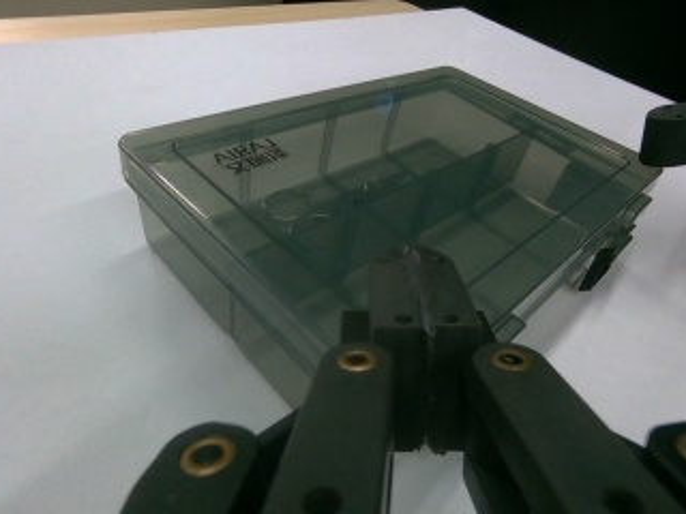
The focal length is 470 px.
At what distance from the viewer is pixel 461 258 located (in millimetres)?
216

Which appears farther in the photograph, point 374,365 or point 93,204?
point 93,204

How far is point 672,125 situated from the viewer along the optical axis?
0.629 ft

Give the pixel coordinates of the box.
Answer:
(378, 193)

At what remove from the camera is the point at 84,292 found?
17.1 cm

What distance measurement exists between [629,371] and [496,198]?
0.371 ft

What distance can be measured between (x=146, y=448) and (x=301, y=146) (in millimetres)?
145

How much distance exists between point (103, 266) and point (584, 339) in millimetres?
198

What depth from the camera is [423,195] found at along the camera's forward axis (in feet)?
0.67

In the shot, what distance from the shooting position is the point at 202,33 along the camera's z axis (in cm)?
36.2

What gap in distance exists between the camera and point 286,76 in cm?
33.4

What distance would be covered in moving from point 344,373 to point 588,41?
3.311ft

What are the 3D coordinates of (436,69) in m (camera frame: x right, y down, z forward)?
(0.055, -0.110, 0.271)

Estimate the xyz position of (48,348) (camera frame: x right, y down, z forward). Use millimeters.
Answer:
(-95, 29, 153)

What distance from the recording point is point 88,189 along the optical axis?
0.21 meters

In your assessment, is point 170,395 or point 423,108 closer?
point 170,395

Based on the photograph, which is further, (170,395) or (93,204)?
(93,204)

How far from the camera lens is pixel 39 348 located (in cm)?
15.2
